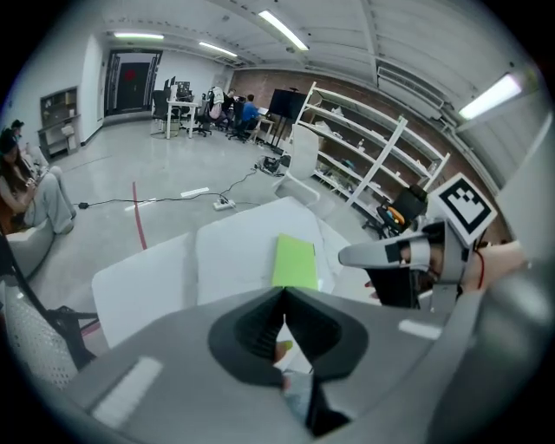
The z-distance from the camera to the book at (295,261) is 45 centimeters.
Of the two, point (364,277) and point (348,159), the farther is point (348,159).
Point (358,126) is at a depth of 188 centimeters.
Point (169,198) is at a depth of 96 centimeters.
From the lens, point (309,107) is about 230 centimeters away.
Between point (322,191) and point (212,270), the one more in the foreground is point (212,270).
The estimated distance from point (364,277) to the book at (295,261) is 135 centimeters.
